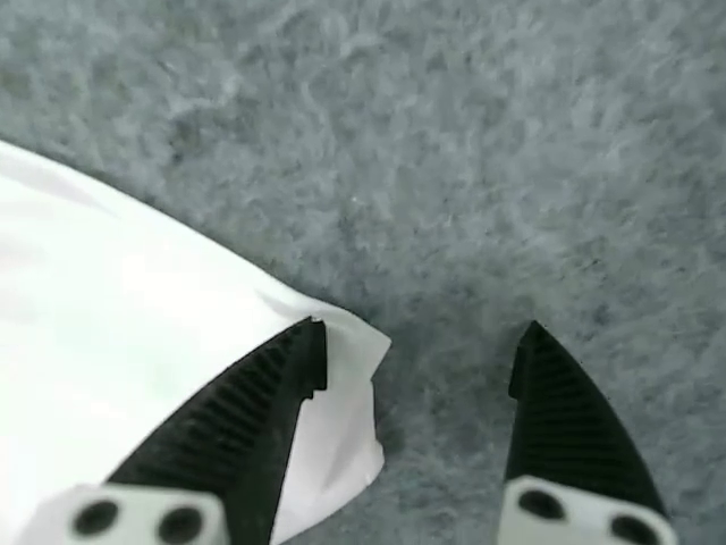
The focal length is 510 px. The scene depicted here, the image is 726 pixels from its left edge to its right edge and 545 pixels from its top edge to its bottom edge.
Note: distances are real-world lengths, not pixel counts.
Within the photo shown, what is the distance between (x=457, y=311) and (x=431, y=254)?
0.055 ft

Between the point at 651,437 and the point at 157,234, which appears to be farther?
the point at 651,437

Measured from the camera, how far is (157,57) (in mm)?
103

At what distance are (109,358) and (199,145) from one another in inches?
2.41

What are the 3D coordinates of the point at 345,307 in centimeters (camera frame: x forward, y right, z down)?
(12.6, -0.3, 1.0)

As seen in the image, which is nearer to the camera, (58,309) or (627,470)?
(627,470)

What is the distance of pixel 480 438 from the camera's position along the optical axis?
0.470ft

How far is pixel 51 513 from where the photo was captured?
0.239 feet

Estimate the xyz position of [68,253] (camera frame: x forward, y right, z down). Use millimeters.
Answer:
(119, -66, -3)

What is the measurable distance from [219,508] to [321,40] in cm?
8.5

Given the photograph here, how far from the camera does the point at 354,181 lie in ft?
0.37

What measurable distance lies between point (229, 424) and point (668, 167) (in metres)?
0.10

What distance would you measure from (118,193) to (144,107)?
2.0 centimetres

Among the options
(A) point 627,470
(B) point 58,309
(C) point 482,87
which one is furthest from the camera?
(B) point 58,309

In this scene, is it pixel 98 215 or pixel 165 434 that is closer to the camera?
pixel 165 434

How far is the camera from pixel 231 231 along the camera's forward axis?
118mm

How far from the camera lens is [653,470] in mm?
148

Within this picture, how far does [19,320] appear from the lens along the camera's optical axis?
0.13 m

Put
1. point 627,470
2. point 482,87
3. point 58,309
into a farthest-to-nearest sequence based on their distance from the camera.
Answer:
point 58,309
point 482,87
point 627,470

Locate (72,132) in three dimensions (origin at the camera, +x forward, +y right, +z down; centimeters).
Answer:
(11.0, -6.0, -2.8)

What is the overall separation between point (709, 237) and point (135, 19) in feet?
0.43

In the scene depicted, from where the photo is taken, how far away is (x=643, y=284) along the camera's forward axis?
0.400ft

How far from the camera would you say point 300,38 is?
0.334 feet
